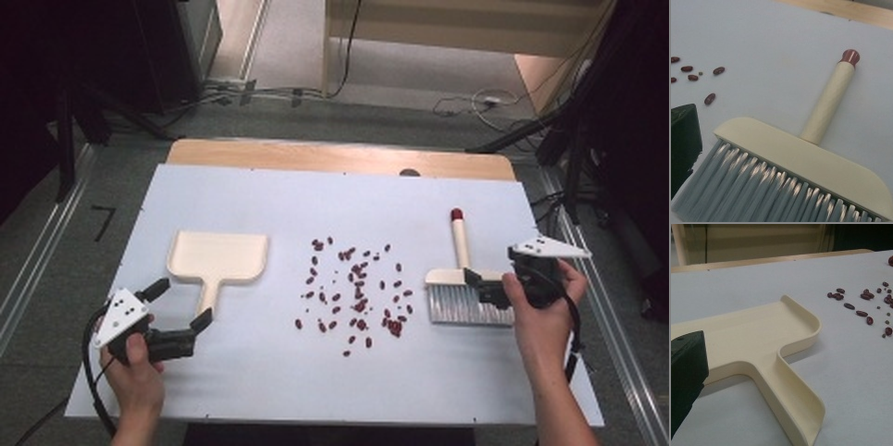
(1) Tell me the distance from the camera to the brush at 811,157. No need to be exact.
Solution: ~17 centimeters.
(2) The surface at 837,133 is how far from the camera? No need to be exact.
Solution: ~20 centimeters.
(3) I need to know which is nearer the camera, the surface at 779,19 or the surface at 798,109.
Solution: The surface at 798,109.
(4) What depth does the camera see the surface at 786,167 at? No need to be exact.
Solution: ~16 centimeters.
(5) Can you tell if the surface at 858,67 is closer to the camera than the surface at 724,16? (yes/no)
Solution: Yes.
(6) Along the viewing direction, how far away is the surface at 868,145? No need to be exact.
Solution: ~20 centimeters.
